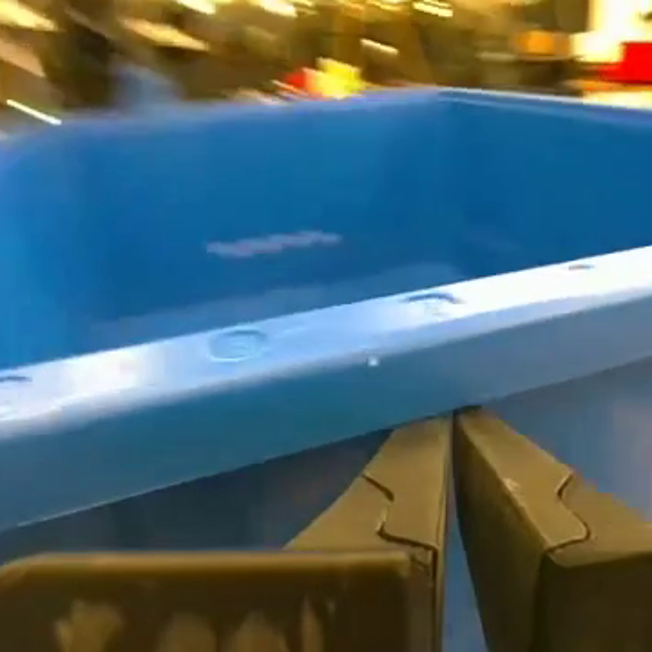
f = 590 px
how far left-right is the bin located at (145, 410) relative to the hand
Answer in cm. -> About 4.7 cm to the left, I think.
